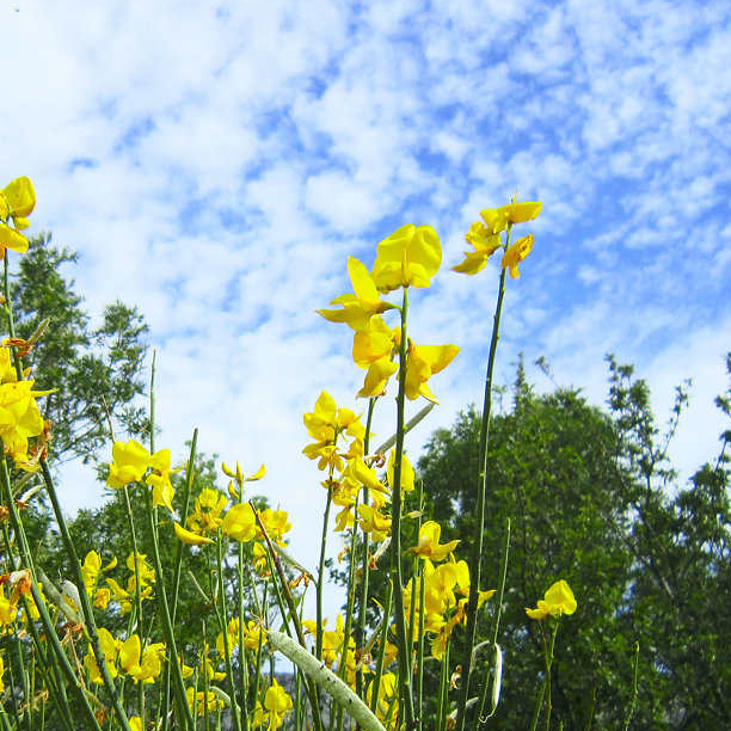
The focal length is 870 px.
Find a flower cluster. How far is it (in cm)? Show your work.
Position in the image: (374, 331)
Edge pixels: (381, 394), (395, 231)
Apparent span = √((395 − 381)² + (394 − 231)²) = 164 px
Physical span ≈ 6.9 cm
Depth = focal length × physical span ÷ apparent span = 870 × 6.9 ÷ 164 = 36.6 cm
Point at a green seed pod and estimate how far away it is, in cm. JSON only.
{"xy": [332, 687], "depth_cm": 33.5}
